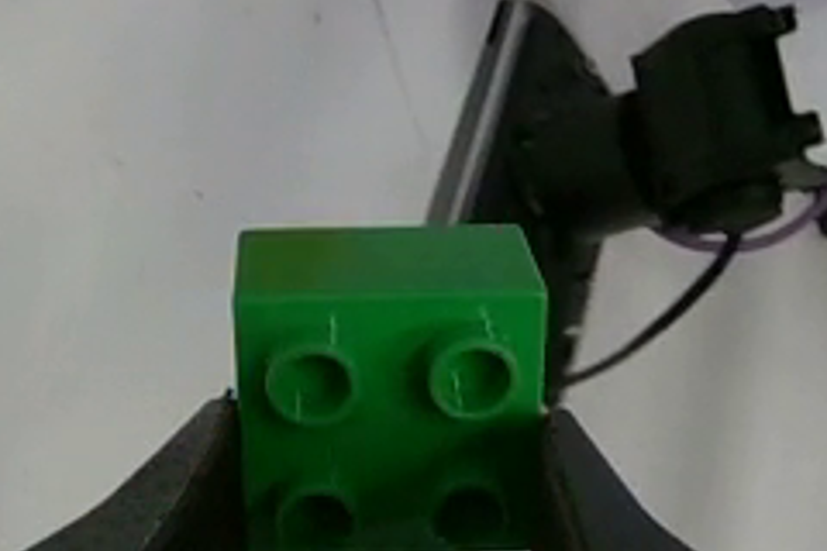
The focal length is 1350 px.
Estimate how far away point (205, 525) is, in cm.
11.8
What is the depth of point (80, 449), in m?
0.41
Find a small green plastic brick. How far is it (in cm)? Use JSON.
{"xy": [391, 346], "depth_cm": 13.7}
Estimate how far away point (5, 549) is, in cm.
38.1
